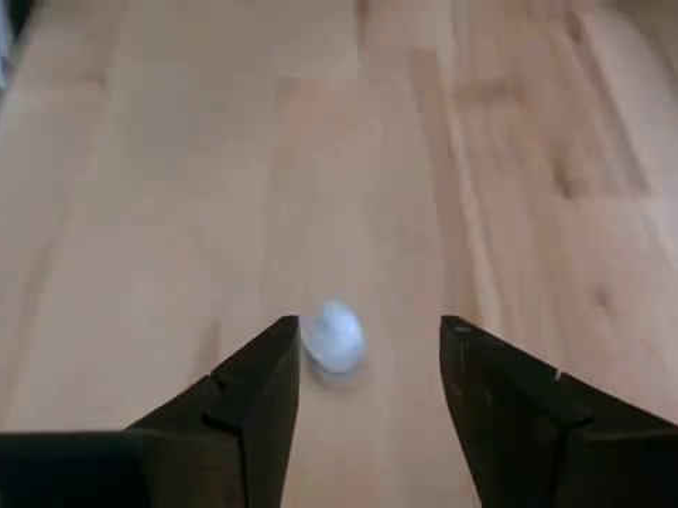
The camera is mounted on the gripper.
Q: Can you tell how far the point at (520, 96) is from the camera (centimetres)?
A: About 23.7 cm.
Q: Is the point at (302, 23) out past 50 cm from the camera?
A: Nope.
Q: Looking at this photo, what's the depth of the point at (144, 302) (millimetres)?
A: About 181 mm.
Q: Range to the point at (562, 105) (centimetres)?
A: About 23.5 cm.
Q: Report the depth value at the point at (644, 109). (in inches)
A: About 9.2 in.
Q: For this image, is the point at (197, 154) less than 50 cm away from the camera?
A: Yep.
